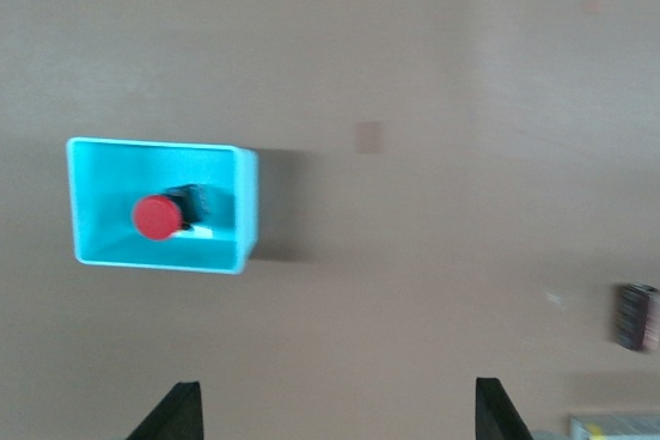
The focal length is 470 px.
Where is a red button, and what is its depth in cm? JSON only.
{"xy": [158, 219], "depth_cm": 38.2}
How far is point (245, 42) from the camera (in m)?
0.427
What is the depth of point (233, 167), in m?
0.448
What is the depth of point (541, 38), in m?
0.419
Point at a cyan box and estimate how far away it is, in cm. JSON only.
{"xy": [112, 171], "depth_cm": 43.2}
